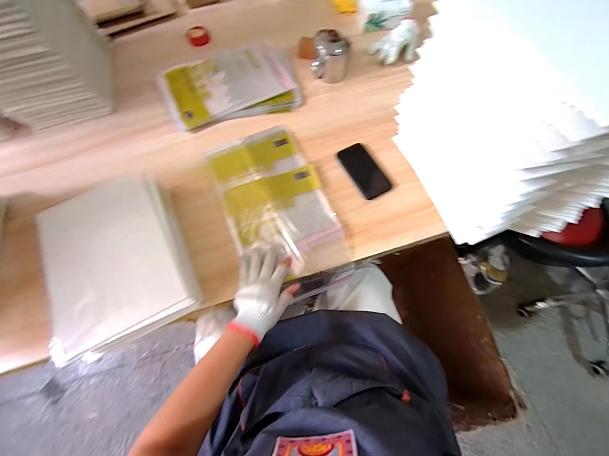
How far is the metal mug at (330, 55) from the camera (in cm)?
71.8
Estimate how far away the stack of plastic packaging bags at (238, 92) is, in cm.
75.3
